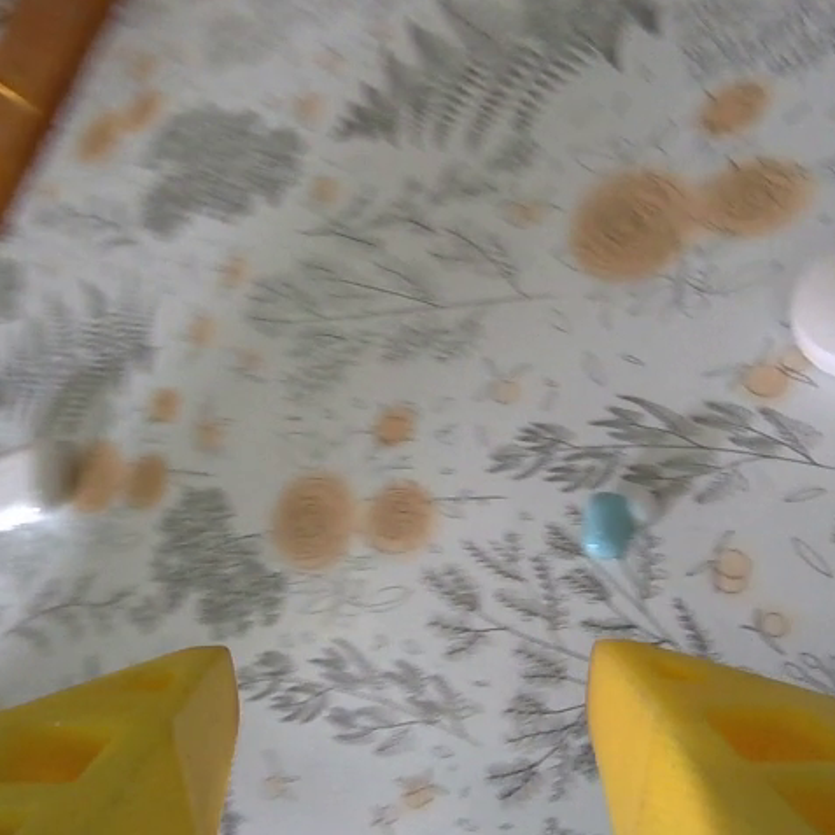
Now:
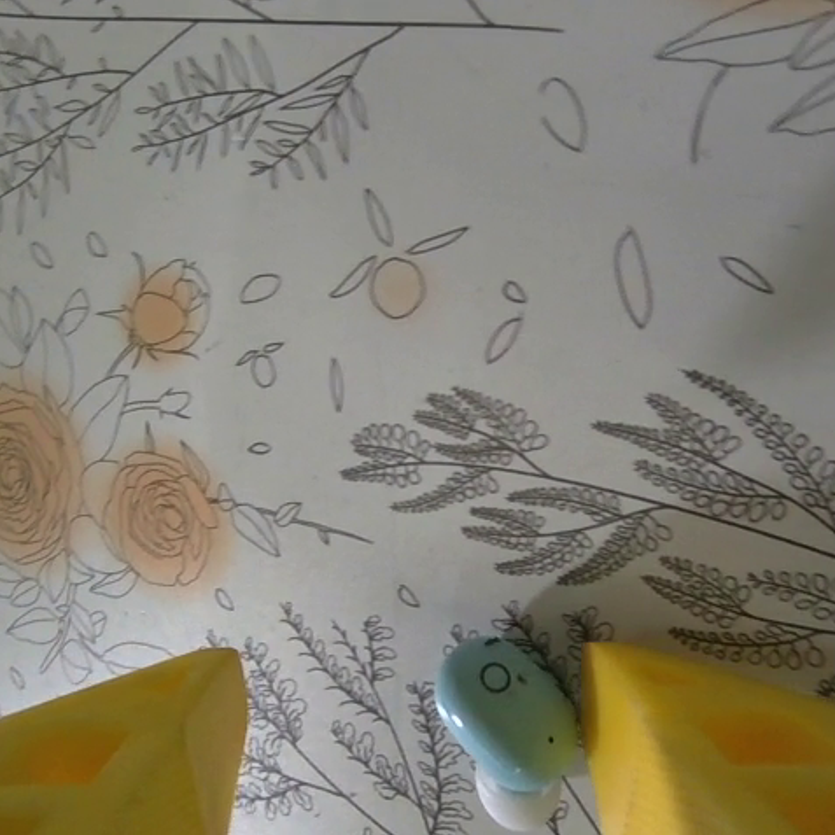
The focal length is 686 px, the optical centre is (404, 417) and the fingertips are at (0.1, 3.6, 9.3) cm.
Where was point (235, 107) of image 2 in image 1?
[426, 339]
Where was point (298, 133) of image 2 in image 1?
[455, 344]
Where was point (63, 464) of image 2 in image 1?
[341, 508]
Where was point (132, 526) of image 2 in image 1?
[380, 528]
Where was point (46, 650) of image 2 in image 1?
[326, 614]
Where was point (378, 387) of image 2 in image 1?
[500, 432]
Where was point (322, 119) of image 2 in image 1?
[465, 337]
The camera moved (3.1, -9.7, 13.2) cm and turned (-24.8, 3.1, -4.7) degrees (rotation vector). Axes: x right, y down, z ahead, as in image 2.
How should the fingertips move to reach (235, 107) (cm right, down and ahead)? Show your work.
Same point in image 1: (426, 339)
Lens distortion: small
Corrected for the turn = (426, 339) rotated by (24.8, -3.1, 4.7) degrees = (410, 2)
Disparity in x = 410 − 235 = 175 px
Pixels from centre = 410 − 404 = 6 px
Depth = (focal length × move right − pixels from centre × move ahead) / disparity = (686 × 3.1 − 6 × 13.2) / 175 = (2126.6 − 79.2) / 175 = 2047.4 / 175 = 11.7 cm
Right of the camera = (x − centre x) × depth / focal length = (235 − 404) × 11.7 / 686 = -2.9 cm
Down from the camera = (y − centre y) × depth / focal length = (107 − 417) × 11.7 / 686 = -5.3 cm
Offset = (right, down, depth) − fingertips = (-2.9, -5.3, 11.7) − (0.1, 3.6, 9.3) = (-3.0, -8.9, 2.4) cm
Would closing now pinch that exact spot? no
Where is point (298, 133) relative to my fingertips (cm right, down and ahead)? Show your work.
Same point in image 1: (455, 344)
Lens distortion: small
Corrected for the turn = (455, 344) rotated by (24.8, -3.1, 4.7) degrees = (443, 12)
Disparity in x = 443 − 298 = 145 px
Pixels from centre = 443 − 404 = 39 px
Depth = (focal length × move right − pixels from centre × move ahead) / disparity = (686 × 3.1 − 39 × 13.2) / 145 = (2126.6 − 514.8) / 145 = 1611.8 / 145 = 11.1 cm
Right of the camera = (x − centre x) × depth / focal length = (298 − 404) × 11.1 / 686 = -1.7 cm
Down from the camera = (y − centre y) × depth / focal length = (133 − 417) × 11.1 / 686 = -4.6 cm
Offset = (right, down, depth) − fingertips = (-1.7, -4.6, 11.1) − (0.1, 3.6, 9.3) = (-1.8, -8.2, 1.8) cm
Would closing now pinch that exact spot? no
